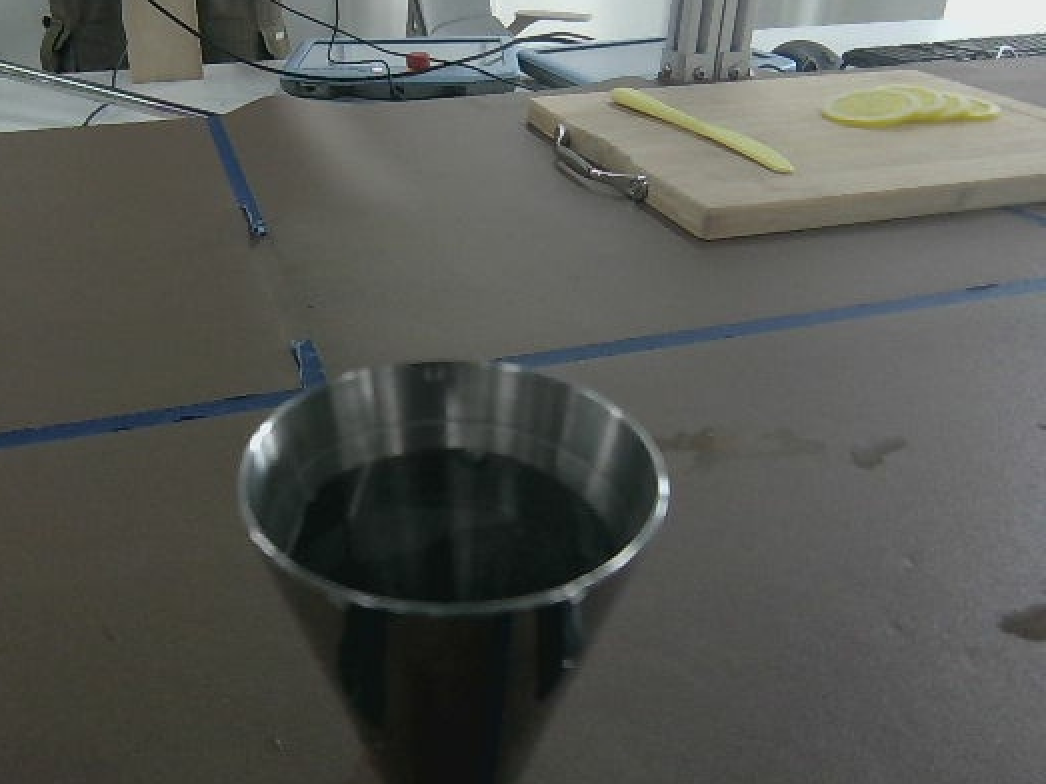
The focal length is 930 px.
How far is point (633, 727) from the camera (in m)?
0.21
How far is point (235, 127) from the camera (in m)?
0.66
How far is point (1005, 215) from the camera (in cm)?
49.8
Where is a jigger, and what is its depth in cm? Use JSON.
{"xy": [453, 519], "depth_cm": 13.6}
